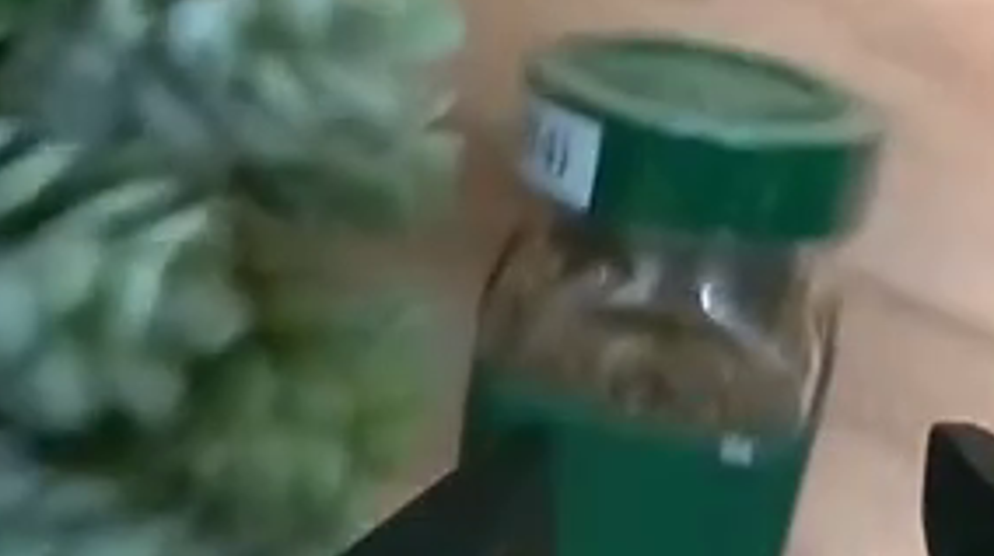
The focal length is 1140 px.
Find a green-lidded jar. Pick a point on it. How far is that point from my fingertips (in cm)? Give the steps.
Where the fingertips would meet: at (756, 475), depth ≈ 10.9 cm
Green-lidded jar: at (698, 152), depth ≈ 12.1 cm
Forward = object depth - fingertip depth = 12.1 - 10.9 = 1.2 cm
Right of the fingertips ≈ -0.5 cm
Down from the fingertips ≈ -3.2 cm
Total distance = √(forward² + right² + down²) = √(1.2² + (-0.5)² + (-3.2)²) = 3.5 cm
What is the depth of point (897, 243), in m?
0.17
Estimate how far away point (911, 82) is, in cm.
16.1
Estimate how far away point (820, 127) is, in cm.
13.0
